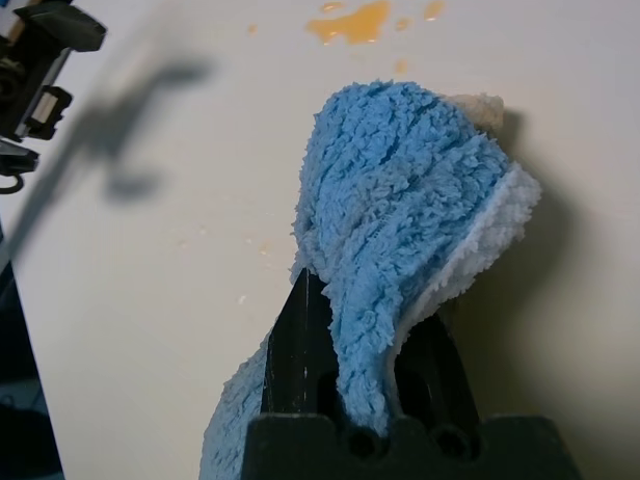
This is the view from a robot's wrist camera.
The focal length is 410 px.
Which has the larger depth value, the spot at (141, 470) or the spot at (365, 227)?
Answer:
The spot at (141, 470)
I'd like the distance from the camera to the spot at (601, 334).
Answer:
Approximately 102 millimetres
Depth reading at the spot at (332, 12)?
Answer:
Approximately 204 millimetres
